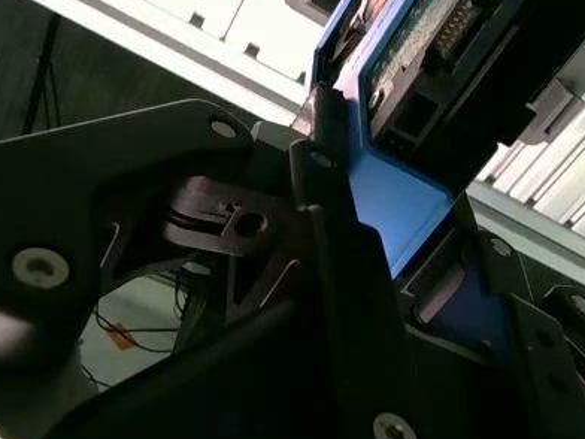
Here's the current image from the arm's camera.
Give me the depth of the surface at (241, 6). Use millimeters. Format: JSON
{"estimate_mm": 374}
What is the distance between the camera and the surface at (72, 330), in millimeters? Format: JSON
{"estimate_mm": 70}
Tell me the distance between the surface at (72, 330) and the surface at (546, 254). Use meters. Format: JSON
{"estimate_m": 0.460}
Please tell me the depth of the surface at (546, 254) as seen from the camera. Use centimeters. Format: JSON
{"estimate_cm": 46.7}
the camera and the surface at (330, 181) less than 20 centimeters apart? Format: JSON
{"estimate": true}
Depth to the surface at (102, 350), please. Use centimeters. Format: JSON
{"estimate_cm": 154.4}
